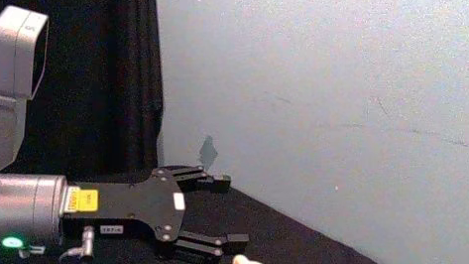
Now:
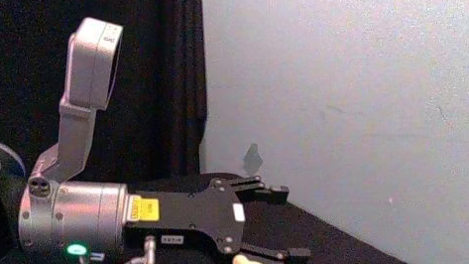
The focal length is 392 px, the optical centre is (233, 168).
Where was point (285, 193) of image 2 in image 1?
[227, 181]
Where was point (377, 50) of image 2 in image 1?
[322, 43]
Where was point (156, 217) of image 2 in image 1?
[94, 208]
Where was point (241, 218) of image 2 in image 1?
[181, 207]
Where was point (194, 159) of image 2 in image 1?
[152, 150]
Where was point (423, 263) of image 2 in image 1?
[368, 248]
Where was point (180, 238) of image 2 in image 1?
[120, 228]
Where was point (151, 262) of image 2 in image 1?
[88, 252]
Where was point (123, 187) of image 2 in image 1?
[60, 178]
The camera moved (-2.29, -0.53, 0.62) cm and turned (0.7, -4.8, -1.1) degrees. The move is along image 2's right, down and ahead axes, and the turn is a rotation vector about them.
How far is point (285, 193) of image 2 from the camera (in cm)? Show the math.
Same point in image 1: (227, 181)
Lens distortion: small
Corrected for the turn = (227, 181) rotated by (-0.7, 4.8, 1.1) degrees = (260, 186)
Shift in x = 260 - 285 = -25 px
Pixels from centre = 260 - 233 = 27 px
Depth = (focal length * move right - pixels from centre * move ahead) / shift = (392 * (-2.29) - 27 * 0.62) / (-25) = (-897.68 - 16.74) / (-25) = -914.42 / (-25) = 36.6 cm
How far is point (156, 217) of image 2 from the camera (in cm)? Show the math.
Same point in image 1: (94, 208)
Lens distortion: small
Corrected for the turn = (94, 208) rotated by (-0.7, 4.8, 1.1) degrees = (129, 209)
Shift in x = 129 - 156 = -27 px
Pixels from centre = 129 - 233 = -104 px
Depth = (focal length * move right - pixels from centre * move ahead) / shift = (392 * (-2.29) - (-104) * 0.62) / (-27) = (-897.68 - (-64.48)) / (-27) = -833.2 / (-27) = 30.9 cm
